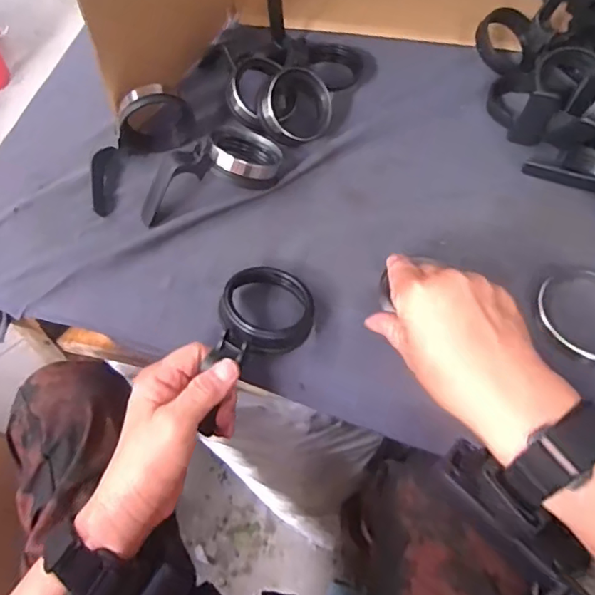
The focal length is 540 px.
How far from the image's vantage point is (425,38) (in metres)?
0.60

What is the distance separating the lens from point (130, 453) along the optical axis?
0.35 meters

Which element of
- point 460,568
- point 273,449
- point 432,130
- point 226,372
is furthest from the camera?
point 273,449

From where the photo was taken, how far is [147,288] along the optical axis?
1.447 ft

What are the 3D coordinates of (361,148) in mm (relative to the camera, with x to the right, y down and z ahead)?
(61, -147, 510)

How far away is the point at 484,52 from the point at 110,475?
518 millimetres

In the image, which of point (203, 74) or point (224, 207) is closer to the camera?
point (224, 207)

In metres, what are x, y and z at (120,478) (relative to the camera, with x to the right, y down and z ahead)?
(-0.112, 0.107, 0.350)

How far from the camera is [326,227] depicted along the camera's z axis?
47.3 centimetres

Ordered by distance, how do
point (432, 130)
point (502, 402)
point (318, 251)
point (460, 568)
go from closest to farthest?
point (502, 402) → point (460, 568) → point (318, 251) → point (432, 130)

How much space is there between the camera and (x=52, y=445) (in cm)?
43.7

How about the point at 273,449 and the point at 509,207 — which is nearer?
the point at 509,207

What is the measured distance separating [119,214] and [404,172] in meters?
0.27

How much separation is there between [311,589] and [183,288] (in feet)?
1.72

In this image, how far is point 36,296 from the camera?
1.422ft

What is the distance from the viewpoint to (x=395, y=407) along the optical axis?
426 millimetres

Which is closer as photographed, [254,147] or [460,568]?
[460,568]

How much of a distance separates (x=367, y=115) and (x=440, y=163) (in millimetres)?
89

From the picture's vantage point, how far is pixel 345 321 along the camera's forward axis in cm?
43.9

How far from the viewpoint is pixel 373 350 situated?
1.418ft

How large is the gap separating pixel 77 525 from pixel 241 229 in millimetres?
248

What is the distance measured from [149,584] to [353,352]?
0.20 meters

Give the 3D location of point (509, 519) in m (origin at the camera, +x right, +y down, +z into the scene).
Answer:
(0.105, 0.106, 0.317)
